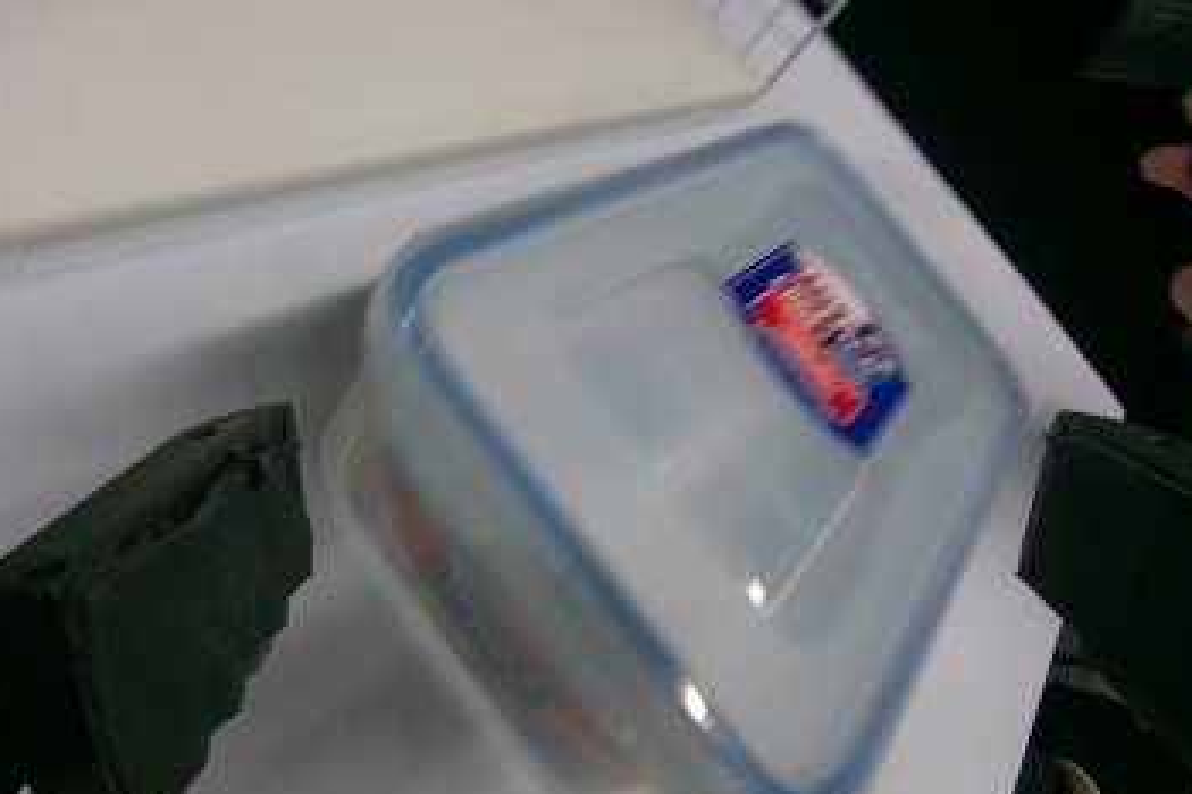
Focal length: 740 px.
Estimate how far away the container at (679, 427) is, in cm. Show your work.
Physical size ≈ 12.2 cm
Edges: (510, 209), (891, 723)
Size in pixels = √((891 - 510)² + (723 - 209)²) = 640 px
Distance from the camera = focal length · physical size / size in pixels = 740 · 12.2 / 640 = 14.1 cm
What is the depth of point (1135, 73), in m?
0.247
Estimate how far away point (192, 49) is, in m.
0.193
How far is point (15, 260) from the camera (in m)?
0.152
